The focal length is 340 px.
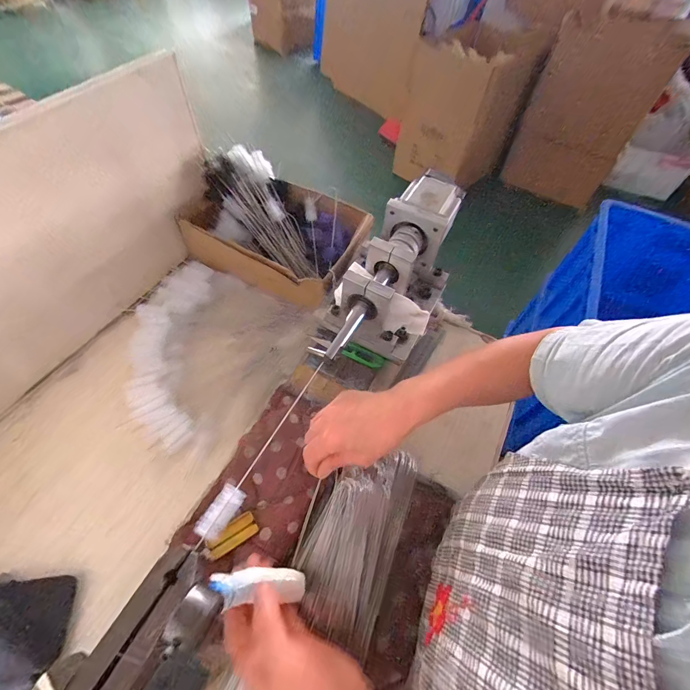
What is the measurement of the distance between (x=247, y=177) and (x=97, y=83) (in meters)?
0.223

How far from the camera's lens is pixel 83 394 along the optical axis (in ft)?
1.582

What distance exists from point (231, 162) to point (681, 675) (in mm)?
696

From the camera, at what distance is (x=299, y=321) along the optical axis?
0.560m

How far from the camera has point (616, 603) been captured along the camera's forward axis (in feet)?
0.532

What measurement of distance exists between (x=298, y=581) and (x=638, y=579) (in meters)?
0.271

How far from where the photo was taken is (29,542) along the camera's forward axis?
0.388m

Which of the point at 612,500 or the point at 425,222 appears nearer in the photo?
the point at 612,500

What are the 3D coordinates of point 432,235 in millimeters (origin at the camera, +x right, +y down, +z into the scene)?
(118, -149, 463)

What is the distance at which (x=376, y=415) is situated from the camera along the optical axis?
1.079ft

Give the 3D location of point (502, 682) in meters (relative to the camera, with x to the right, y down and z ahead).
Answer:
(0.087, 0.186, 0.187)

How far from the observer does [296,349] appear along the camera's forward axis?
53.8cm

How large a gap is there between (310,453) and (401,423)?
98 mm

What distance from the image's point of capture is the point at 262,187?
0.607 meters

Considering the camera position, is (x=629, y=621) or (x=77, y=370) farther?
(x=77, y=370)

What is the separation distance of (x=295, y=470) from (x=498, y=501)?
8.52 inches

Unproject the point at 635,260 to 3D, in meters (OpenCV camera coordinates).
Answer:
(0.696, -0.203, 0.816)

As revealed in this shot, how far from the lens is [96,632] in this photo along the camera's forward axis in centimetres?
31.3

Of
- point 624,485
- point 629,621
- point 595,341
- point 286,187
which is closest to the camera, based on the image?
point 629,621

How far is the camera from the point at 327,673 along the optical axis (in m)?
0.252

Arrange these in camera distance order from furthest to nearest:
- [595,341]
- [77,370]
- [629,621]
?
1. [77,370]
2. [595,341]
3. [629,621]

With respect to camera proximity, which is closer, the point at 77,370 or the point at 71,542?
the point at 71,542

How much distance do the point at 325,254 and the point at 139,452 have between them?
406 millimetres
